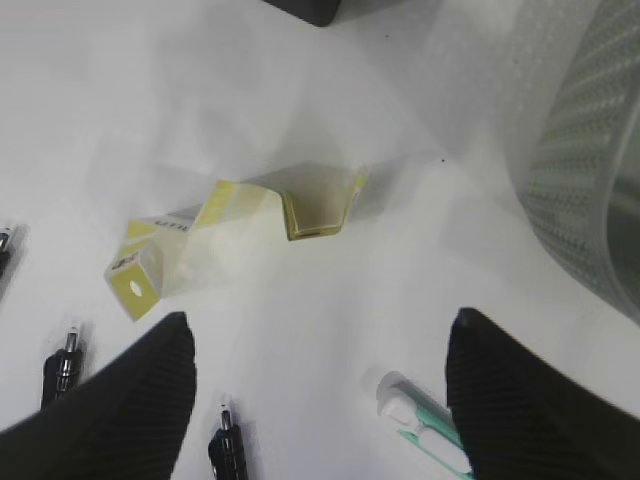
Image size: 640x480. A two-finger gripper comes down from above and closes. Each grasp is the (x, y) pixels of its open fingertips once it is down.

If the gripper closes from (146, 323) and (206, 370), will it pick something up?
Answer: No

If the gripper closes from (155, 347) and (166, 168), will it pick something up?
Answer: Yes

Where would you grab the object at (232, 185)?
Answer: [[138, 194], [218, 256]]

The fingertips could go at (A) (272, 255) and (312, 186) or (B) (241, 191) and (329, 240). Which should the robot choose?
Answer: A

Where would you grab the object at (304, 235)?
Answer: [[271, 258], [317, 186]]

